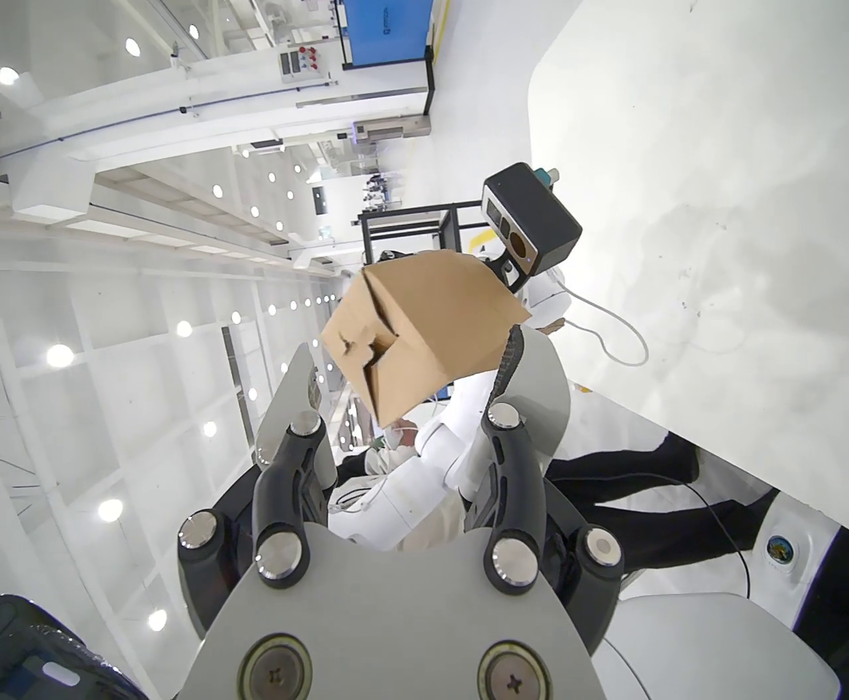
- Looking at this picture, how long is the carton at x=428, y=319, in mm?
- Looks like 142 mm.
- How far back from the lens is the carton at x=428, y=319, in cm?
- The camera is 19.6 cm from the carton at x=428, y=319.
